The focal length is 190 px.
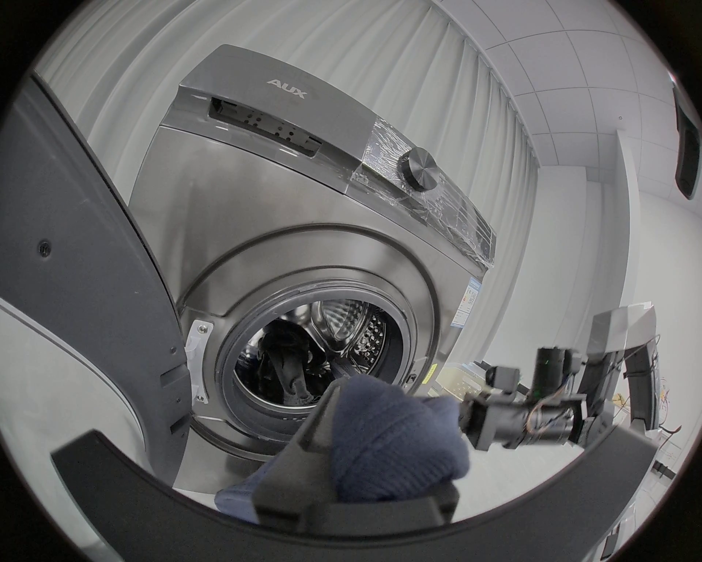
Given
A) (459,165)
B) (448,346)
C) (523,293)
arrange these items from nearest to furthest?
(448,346), (459,165), (523,293)

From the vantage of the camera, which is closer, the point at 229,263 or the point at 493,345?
the point at 229,263

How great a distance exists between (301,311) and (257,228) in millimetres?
378

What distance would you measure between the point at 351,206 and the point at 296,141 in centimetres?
9.1

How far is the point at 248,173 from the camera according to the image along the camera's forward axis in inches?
6.10

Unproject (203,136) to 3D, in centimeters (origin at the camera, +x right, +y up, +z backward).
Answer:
(-14.1, 13.9, -12.4)

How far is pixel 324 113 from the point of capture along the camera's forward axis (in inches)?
6.34

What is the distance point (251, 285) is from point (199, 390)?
16.9 cm

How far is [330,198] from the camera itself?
0.643 ft

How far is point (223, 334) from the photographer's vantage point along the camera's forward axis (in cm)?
19.4

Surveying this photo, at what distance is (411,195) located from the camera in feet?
0.747

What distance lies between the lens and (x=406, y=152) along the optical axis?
0.215m

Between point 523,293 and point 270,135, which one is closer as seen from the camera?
point 270,135

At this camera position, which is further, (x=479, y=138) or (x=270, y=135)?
(x=479, y=138)

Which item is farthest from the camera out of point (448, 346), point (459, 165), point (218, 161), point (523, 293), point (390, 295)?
point (523, 293)

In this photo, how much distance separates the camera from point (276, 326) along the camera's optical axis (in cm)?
48.3

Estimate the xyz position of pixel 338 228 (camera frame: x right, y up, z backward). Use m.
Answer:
(-0.014, 0.061, -0.213)

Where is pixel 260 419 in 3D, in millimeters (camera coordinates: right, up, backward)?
(-156, -244, -267)

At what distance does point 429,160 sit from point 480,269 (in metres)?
0.267

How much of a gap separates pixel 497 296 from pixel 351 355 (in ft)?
6.256

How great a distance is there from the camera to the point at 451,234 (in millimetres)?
284

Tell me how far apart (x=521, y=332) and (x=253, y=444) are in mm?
2600

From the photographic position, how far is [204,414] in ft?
0.664
